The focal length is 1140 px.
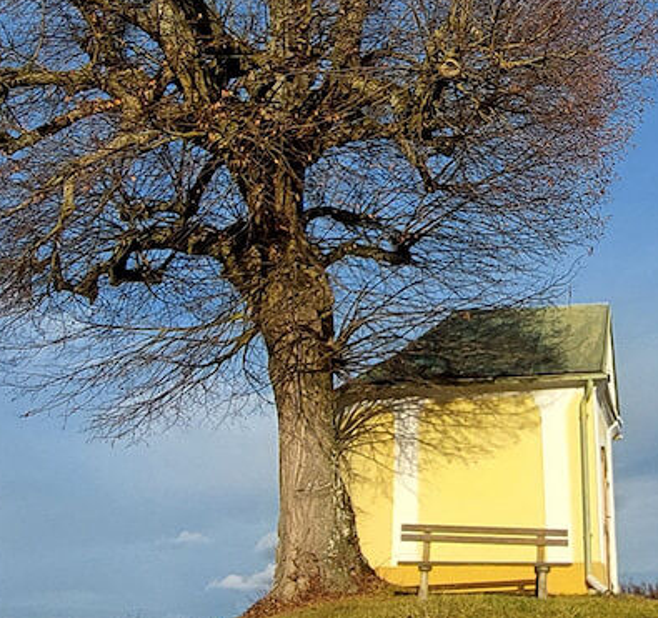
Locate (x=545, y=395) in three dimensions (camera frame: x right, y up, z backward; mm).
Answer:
(3612, -1432, -19382)

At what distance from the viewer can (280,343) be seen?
658 inches

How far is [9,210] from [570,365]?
9.74 meters

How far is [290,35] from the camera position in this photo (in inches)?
585

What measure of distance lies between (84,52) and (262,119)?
368cm

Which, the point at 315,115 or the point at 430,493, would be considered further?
the point at 430,493

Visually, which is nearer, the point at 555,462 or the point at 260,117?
the point at 260,117

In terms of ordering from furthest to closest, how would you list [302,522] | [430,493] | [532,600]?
[430,493]
[302,522]
[532,600]

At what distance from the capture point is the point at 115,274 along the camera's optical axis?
1644 cm

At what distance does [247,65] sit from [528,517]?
28.9ft

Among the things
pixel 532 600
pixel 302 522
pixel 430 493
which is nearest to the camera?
pixel 532 600

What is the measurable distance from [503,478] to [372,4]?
823cm

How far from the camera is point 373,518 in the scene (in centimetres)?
1969

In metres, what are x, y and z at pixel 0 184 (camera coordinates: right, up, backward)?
(-4.35, 1.65, -14.93)

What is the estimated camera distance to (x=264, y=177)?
15852 mm

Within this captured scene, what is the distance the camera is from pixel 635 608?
13539mm

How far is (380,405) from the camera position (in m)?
18.3

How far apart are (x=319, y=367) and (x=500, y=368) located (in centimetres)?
413

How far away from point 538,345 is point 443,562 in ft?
16.3

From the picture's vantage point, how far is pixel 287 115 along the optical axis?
14.8 meters

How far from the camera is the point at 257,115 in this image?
47.7ft

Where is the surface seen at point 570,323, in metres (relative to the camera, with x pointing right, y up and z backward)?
(4.50, -0.27, -21.53)

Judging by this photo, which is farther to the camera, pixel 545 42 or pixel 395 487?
pixel 395 487
